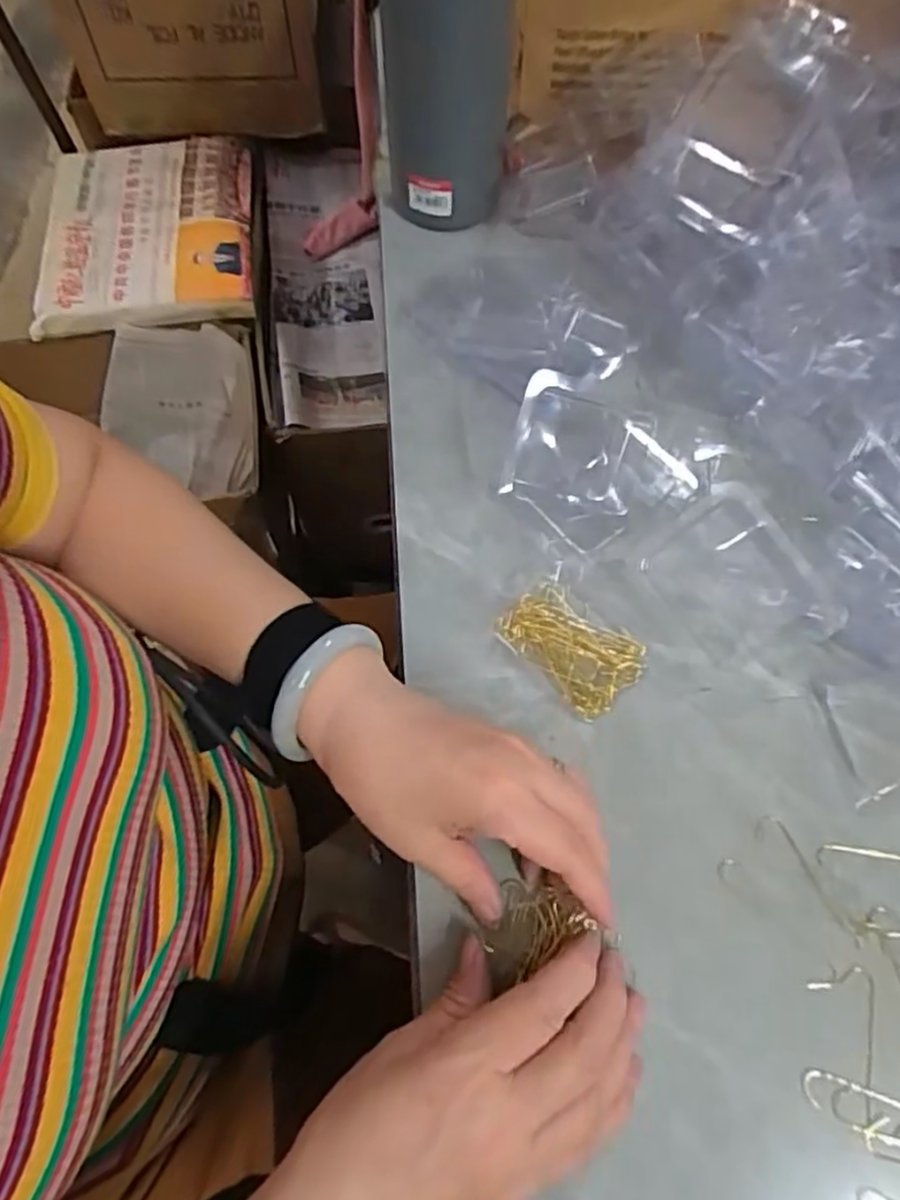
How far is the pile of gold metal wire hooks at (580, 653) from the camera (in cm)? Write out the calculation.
Edges: (522, 594), (621, 692)
True size ≈ 7.4 cm
Size in pixels = √((621 - 522)² + (692 - 594)²) = 139 px
Focal length ≈ 700 px
Distance from the camera = focal length × true size / size in pixels = 700 × 7.4 / 139 = 37.3 cm
